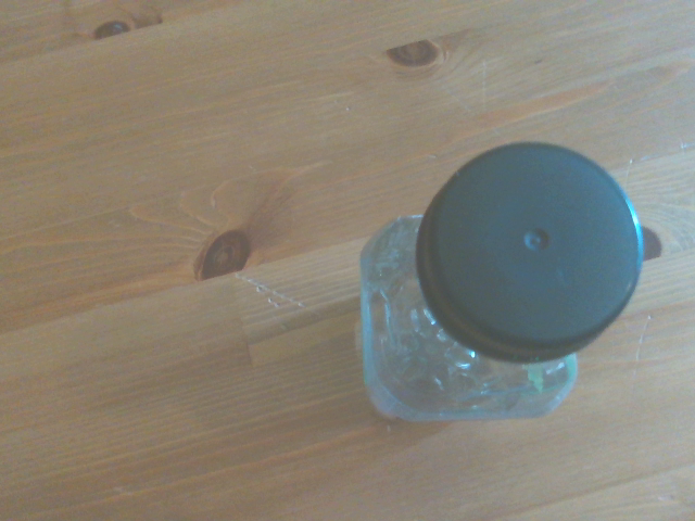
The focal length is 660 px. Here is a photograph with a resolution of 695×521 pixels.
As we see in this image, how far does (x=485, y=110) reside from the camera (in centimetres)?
34.6

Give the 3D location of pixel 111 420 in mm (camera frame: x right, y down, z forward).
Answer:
(-111, 75, 311)

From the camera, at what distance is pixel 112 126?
348 millimetres

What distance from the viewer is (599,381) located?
308 millimetres

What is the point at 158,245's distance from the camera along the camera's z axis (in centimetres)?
33.1

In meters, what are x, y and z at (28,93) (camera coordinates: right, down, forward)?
(-0.170, -0.089, 0.355)

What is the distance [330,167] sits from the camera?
33.9 cm

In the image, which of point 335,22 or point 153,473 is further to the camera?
point 335,22

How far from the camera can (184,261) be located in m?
0.329

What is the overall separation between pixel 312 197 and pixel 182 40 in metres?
0.116

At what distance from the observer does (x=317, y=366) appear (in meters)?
0.315

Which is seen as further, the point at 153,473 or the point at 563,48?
the point at 563,48

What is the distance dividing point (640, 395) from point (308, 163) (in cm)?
19.4

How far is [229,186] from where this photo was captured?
0.338m

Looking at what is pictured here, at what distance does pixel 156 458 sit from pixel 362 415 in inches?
3.81

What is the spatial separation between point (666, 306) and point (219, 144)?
0.769 ft

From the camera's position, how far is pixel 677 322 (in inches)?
12.31

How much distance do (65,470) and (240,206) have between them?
14.8 centimetres

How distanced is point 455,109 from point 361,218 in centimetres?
7.8

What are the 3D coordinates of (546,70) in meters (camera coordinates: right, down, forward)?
(0.107, -0.102, 0.355)
